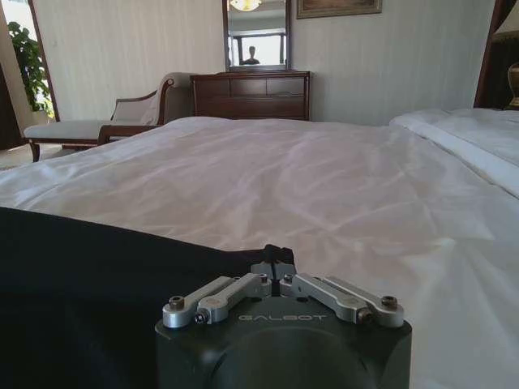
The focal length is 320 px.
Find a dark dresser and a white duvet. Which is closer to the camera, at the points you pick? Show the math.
Dark dresser: pixel (262, 95), depth ≈ 297.6 cm
White duvet: pixel (377, 210), depth ≈ 48.8 cm
Depths: 48.8 < 297.6
Closer to the camera: white duvet
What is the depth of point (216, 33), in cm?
332.1
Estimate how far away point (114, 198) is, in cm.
55.1
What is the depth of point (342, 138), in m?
0.939
